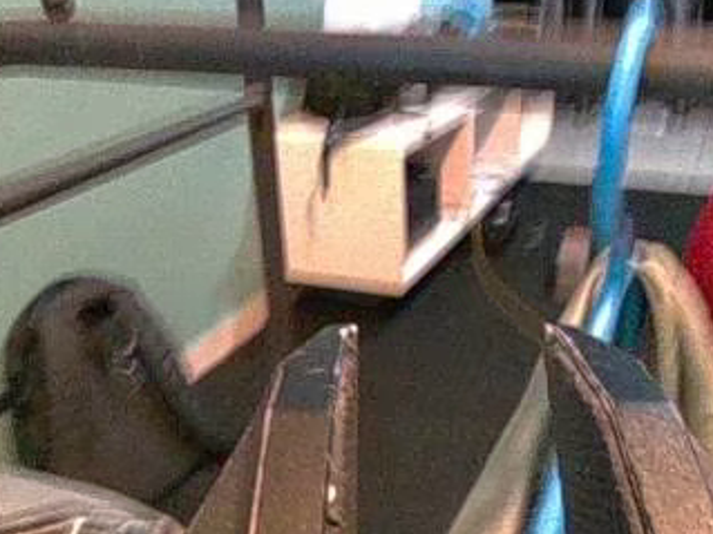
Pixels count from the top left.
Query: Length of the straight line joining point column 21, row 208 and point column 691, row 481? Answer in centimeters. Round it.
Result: About 41 cm.
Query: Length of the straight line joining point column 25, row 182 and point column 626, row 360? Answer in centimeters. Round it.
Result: About 40 cm.
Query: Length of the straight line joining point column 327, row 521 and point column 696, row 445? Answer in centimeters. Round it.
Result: About 3 cm.
